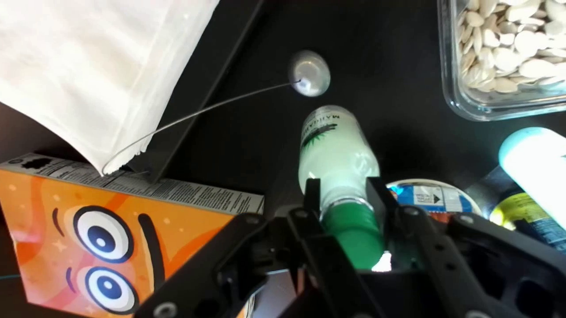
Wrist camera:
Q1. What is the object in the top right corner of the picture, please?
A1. It is a clear plastic container filled with pale, flat seeds.

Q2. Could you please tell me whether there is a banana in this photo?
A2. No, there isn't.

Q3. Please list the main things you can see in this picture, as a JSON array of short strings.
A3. ["bottle with a green cap", "black gripper", "orange box with cartoon eyes", "clear container of pale seeds", "white sheet or bag", "shiny rounded object", "thin wire-like strand", "white-capped container", "round-topped container with a blue and red label"]

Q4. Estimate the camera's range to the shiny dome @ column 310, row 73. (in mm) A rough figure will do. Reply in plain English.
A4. The distance from the camera to the shiny dome @ column 310, row 73 is 273 mm.

